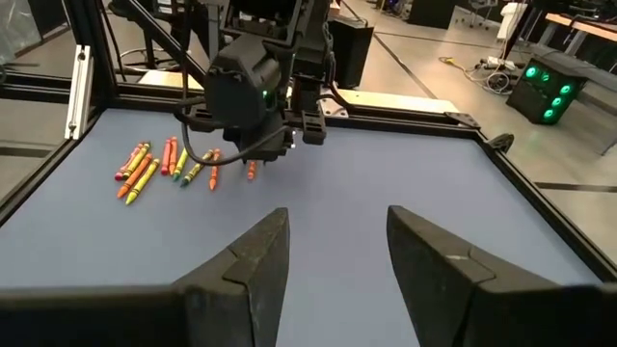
<question>What's the left-right separation from the fingertips to the yellow-green crayon located at 136,191? [cm] Tell me briefly.</question>
<answer>Around 22.8 cm left.</answer>
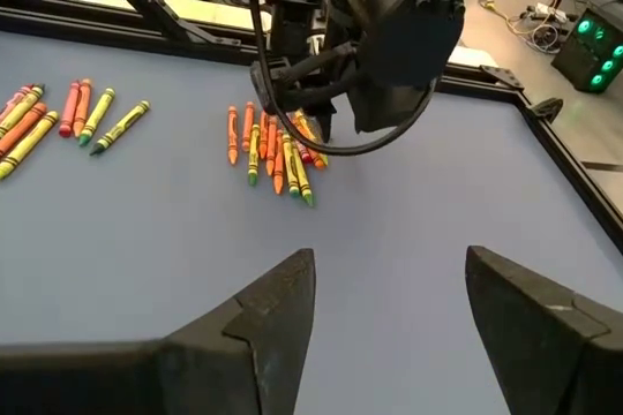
<question>What's the left-right separation from the fingertips to the yellow-green crayon located at 141,108? [cm] Tell me briefly.</question>
<answer>Around 23.1 cm left.</answer>
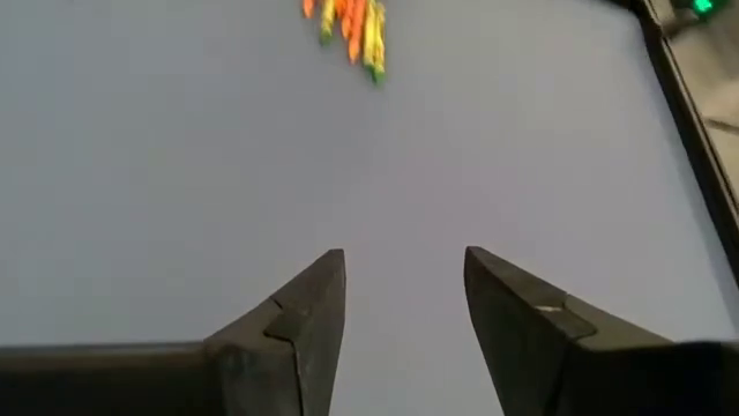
<question>What's the left-right separation from the fingertips to the yellow-green crayon located at 327,24? [cm] Tell me briefly.</question>
<answer>Around 4.4 cm left.</answer>
